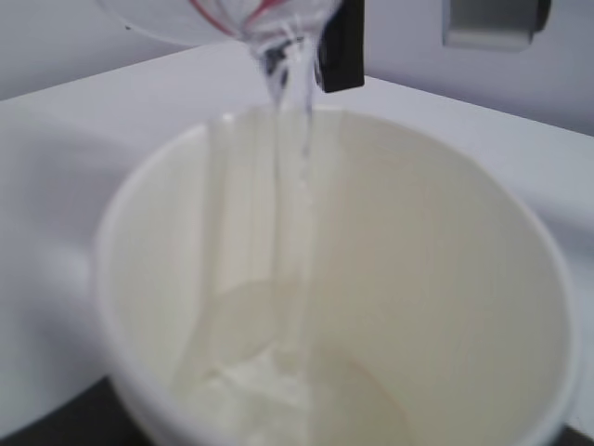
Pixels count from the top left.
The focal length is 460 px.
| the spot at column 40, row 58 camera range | 0.425 m |
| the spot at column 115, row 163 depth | 0.332 m |
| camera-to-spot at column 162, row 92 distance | 0.457 m |
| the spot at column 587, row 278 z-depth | 0.291 m |
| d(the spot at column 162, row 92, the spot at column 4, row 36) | 0.136 m |
